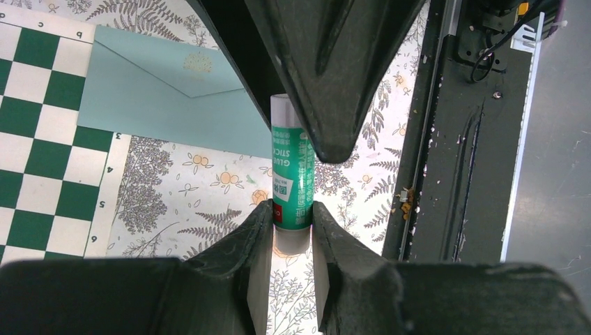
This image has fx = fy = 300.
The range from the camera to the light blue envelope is 321 mm.
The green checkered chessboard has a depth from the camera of 308 mm.
